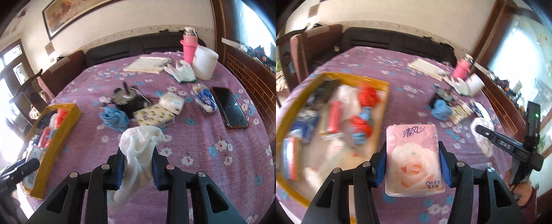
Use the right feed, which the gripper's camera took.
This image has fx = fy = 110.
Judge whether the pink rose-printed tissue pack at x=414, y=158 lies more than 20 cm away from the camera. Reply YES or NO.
NO
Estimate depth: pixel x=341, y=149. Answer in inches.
5.5 in
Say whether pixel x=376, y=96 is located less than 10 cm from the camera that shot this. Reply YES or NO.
NO
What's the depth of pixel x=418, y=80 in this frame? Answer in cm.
43.2 cm
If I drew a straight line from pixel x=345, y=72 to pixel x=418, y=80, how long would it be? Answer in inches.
11.9 in
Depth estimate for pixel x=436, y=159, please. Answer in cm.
9.7 cm
